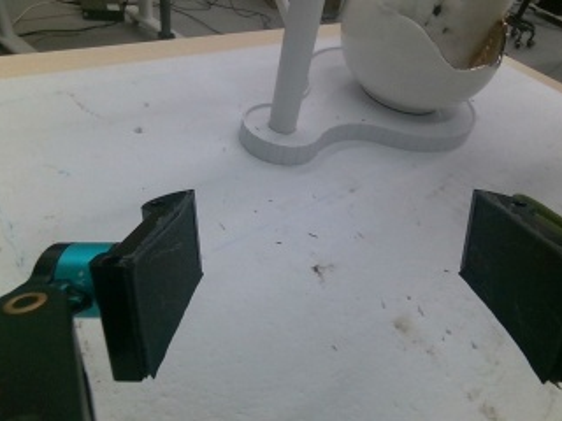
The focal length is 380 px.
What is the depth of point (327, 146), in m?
0.290
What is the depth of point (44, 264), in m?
0.077
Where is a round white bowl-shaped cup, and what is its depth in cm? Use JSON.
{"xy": [406, 74], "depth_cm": 28.4}
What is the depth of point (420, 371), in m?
0.176
